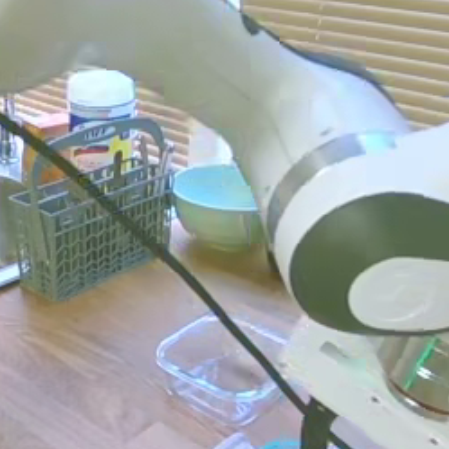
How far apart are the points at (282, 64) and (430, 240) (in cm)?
14.1
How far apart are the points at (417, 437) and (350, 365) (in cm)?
6.2
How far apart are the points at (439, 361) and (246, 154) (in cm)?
15.9
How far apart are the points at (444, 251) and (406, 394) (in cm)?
14.9
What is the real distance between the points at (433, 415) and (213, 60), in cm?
24.8
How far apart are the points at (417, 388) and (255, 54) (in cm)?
21.1
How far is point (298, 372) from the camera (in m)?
0.510
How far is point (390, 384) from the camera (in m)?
0.441
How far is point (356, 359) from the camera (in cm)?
47.0
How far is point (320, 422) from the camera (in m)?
0.523
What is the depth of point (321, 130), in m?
0.356
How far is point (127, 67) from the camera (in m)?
0.363
